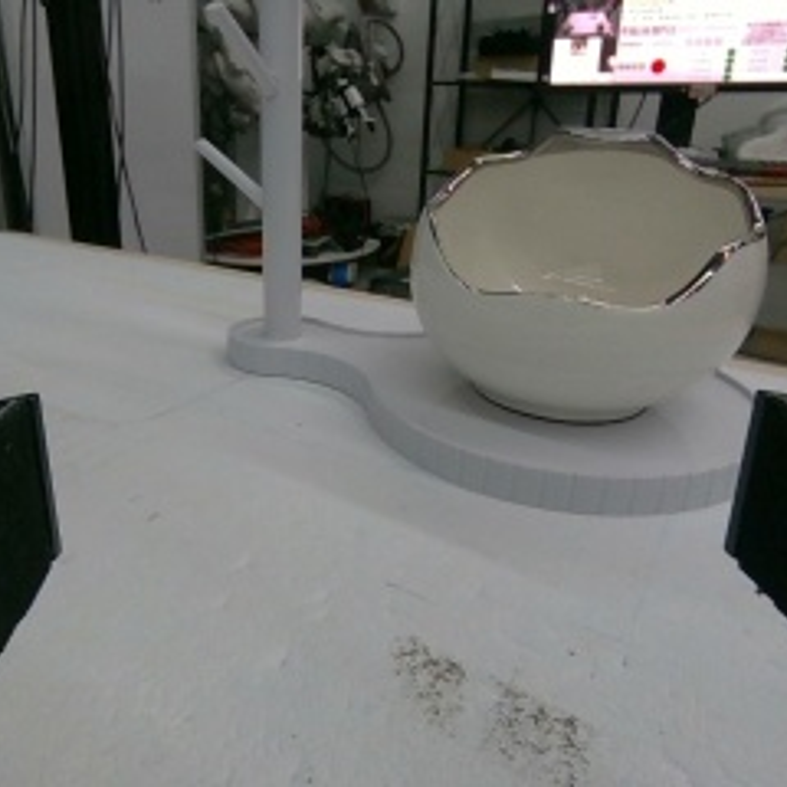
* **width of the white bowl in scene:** 12.3 centimeters
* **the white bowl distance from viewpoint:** 31.8 centimeters
